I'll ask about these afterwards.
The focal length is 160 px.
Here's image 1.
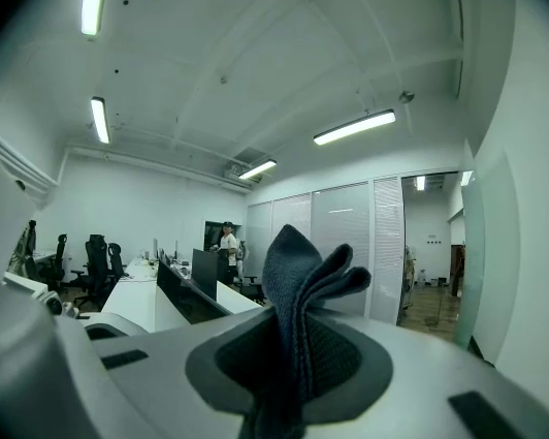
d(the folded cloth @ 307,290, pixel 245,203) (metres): 5.0
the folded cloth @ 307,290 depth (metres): 0.1
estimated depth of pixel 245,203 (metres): 4.9
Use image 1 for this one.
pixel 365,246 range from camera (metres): 2.2
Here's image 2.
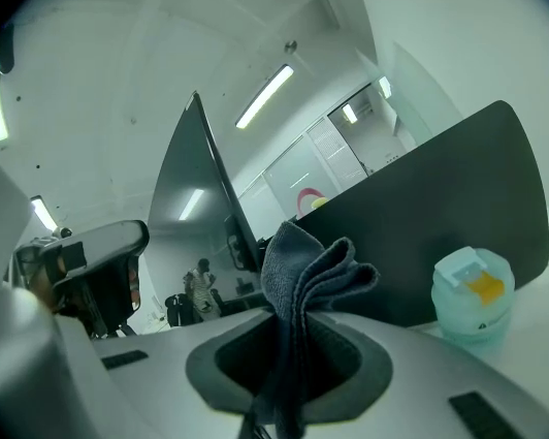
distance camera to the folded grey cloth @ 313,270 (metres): 0.1
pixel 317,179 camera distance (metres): 2.6
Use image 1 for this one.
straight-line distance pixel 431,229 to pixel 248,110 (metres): 5.7
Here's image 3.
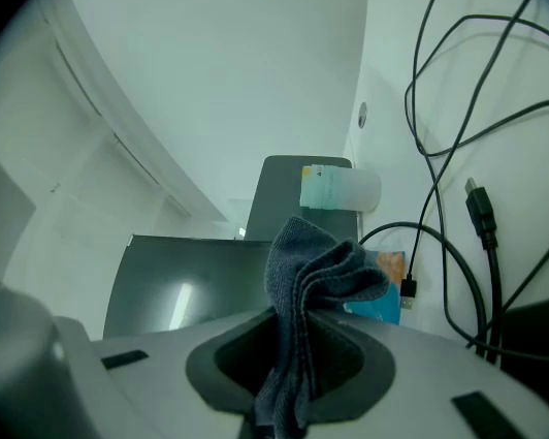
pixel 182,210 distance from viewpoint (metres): 3.3
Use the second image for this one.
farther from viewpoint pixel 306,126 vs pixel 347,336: pixel 306,126
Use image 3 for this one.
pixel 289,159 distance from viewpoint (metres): 0.4
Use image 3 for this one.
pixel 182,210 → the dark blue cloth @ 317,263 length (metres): 3.9
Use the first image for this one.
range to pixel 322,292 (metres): 0.1
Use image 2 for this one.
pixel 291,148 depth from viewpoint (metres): 2.7
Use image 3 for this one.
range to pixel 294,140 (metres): 1.3
